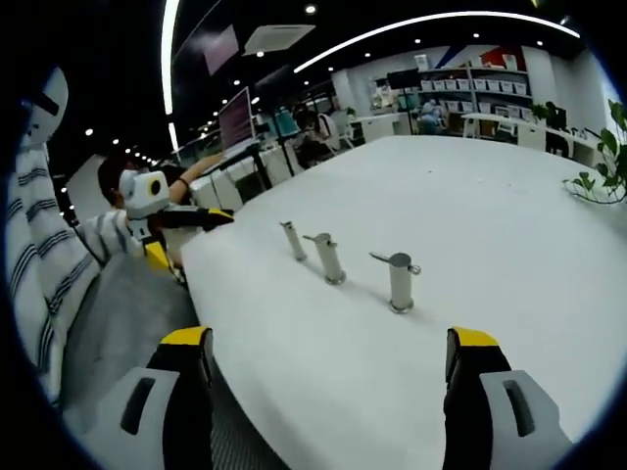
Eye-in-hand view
By my estimate, point column 359, row 205 is 0.42 m from the camera.
The distance of point column 359, row 205 from point column 404, row 120 is about 3.80 m.
From the viewpoint of this photo, point column 334, row 383 is 0.15 m away.
Point column 216, row 229 appears at a camera distance of 0.55 m.
